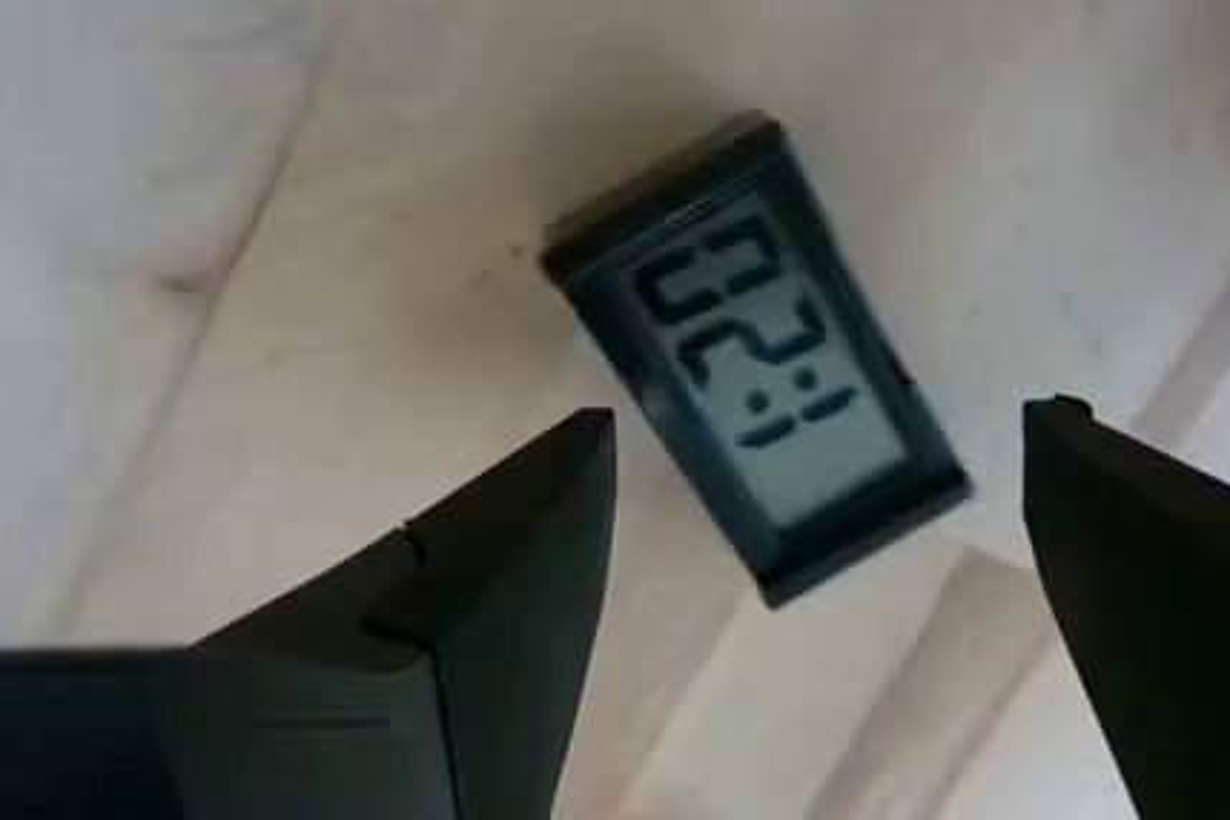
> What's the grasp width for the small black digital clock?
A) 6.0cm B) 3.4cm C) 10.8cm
B) 3.4cm
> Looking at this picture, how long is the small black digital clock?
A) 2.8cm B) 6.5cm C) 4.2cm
B) 6.5cm
